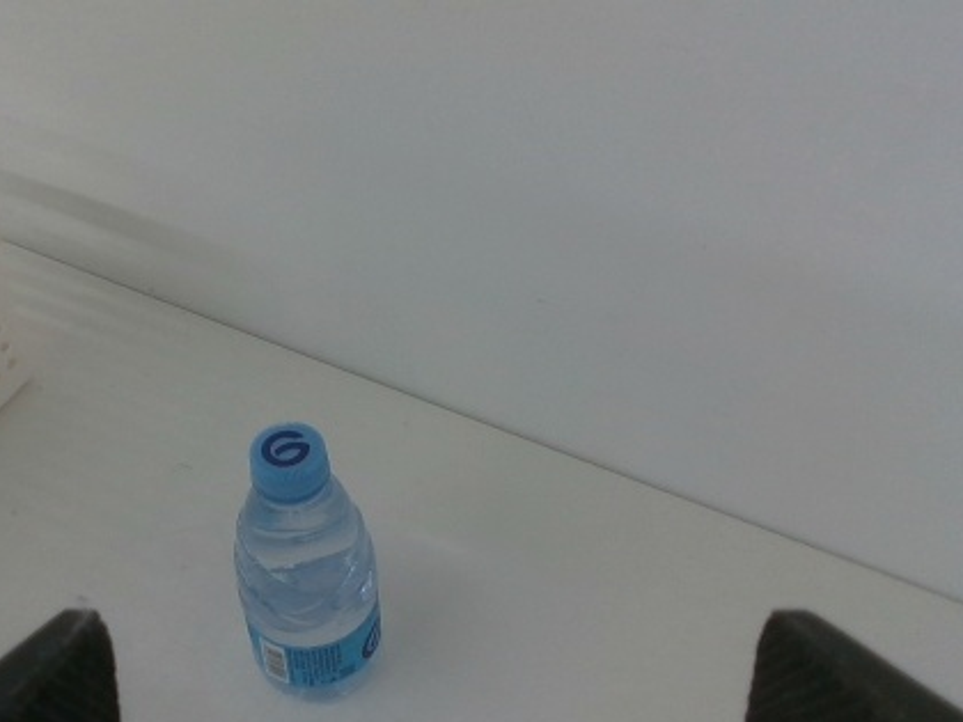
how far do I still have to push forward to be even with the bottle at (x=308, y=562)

11.7 in.

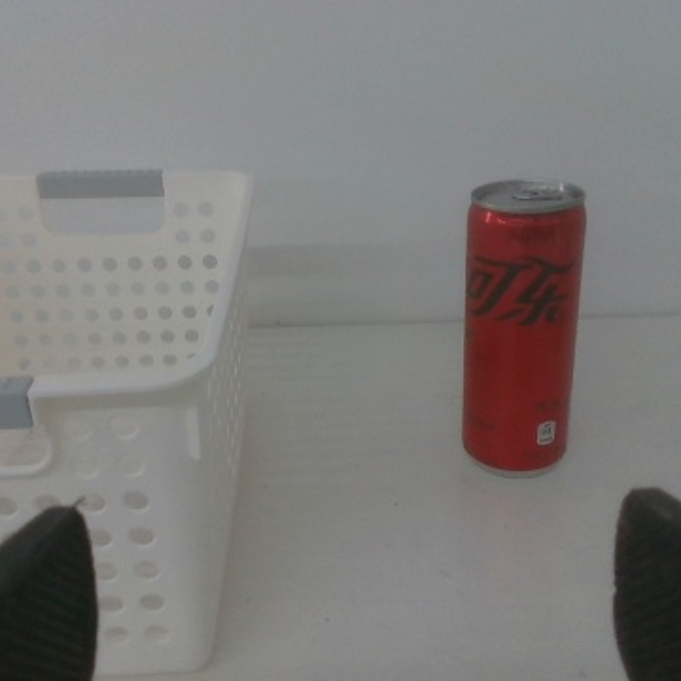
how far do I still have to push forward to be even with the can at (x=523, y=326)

10.9 in.

